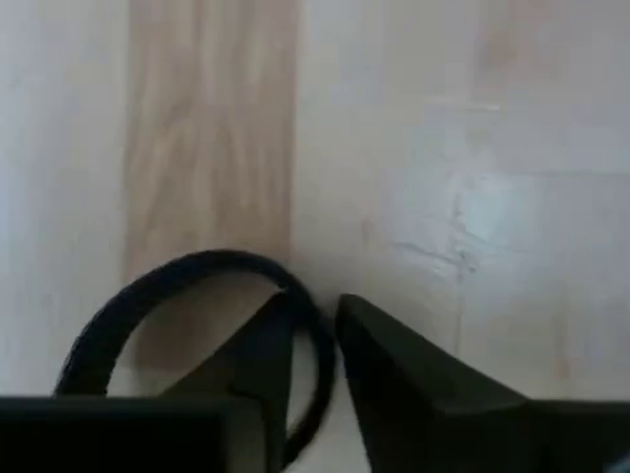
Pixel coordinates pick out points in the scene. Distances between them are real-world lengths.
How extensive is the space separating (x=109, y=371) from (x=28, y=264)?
0.119 ft

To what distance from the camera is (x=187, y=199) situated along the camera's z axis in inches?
4.06

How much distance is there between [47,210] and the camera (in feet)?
0.340

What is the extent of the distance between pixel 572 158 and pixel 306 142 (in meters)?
0.060

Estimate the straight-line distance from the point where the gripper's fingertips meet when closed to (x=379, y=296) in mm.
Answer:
17

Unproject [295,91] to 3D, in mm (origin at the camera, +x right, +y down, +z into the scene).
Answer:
(-5, -35, 102)

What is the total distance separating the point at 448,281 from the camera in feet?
0.337

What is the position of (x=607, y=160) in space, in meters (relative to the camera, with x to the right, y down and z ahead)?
(0.065, -0.017, 0.101)

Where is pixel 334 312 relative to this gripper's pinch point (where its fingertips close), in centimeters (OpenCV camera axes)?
(0.4, -0.1, -0.6)

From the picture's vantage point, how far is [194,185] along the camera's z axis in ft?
0.338

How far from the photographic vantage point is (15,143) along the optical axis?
0.103 meters

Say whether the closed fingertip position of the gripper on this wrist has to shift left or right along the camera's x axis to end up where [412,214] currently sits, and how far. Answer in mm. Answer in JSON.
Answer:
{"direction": "right", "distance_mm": 22}

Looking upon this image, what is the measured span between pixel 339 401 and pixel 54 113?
0.332 feet

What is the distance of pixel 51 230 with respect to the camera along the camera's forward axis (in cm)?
10.4

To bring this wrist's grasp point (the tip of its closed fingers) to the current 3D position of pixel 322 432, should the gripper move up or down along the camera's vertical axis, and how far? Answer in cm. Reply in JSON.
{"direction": "down", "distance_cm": 2.8}

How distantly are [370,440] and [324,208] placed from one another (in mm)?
51

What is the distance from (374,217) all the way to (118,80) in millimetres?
72

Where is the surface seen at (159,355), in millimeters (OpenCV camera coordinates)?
(-38, 29, 101)

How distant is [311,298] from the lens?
10.3 cm

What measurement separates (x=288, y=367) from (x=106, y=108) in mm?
77

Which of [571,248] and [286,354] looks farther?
[571,248]

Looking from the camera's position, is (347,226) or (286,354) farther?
(347,226)

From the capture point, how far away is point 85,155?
0.339 feet

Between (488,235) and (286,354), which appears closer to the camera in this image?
(286,354)

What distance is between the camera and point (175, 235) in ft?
0.339
